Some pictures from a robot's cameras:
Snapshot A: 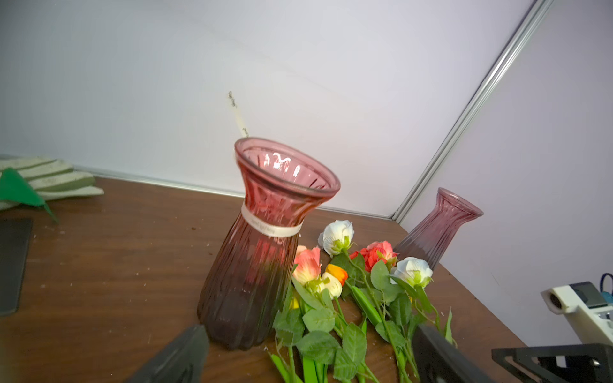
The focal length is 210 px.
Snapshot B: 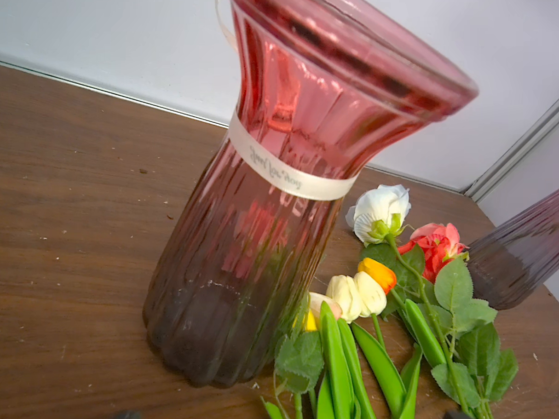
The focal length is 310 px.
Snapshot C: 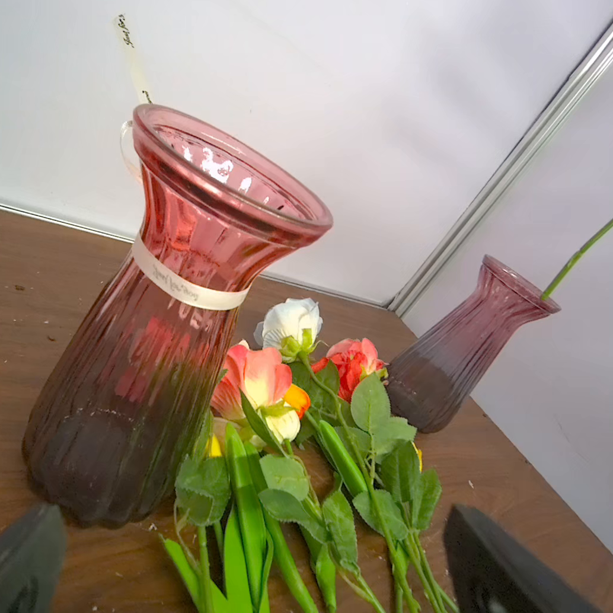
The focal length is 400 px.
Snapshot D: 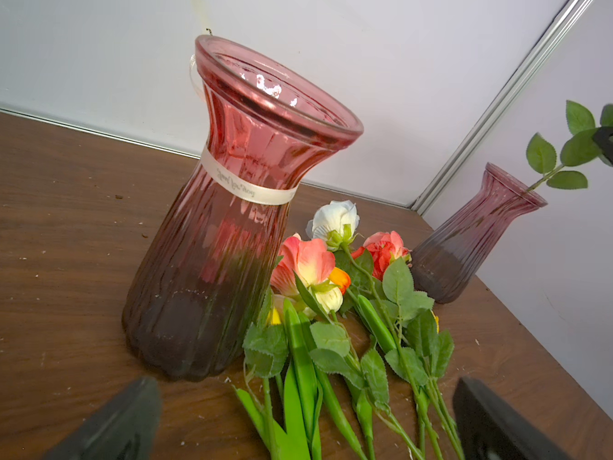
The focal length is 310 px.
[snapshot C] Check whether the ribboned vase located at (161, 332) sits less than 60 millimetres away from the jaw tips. No.
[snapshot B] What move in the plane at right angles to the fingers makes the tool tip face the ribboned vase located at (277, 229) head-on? Left 5 millimetres / up 30 millimetres.
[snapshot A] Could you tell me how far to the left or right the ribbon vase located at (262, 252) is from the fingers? Left 42 millimetres.
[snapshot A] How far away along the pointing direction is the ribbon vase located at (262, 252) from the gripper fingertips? 100 millimetres.
